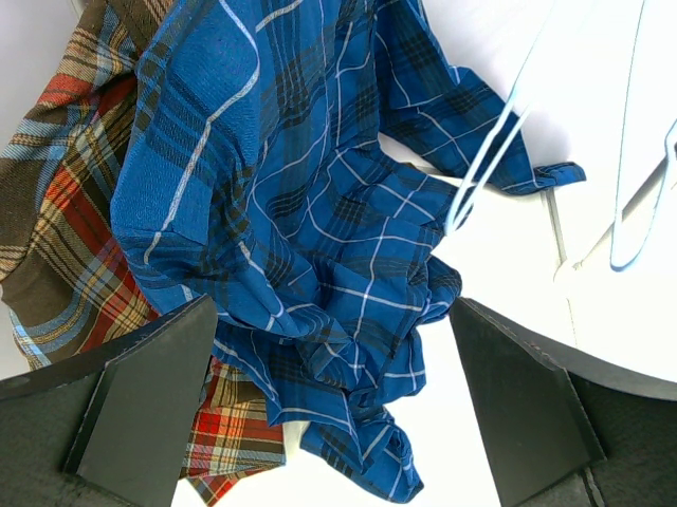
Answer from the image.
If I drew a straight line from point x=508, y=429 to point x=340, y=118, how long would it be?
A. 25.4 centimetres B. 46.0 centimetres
B

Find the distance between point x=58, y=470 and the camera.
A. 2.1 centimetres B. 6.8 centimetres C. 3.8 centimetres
B

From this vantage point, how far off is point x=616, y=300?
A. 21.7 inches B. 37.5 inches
A

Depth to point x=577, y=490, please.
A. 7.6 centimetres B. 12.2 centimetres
A

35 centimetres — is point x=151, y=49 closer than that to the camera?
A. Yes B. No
A

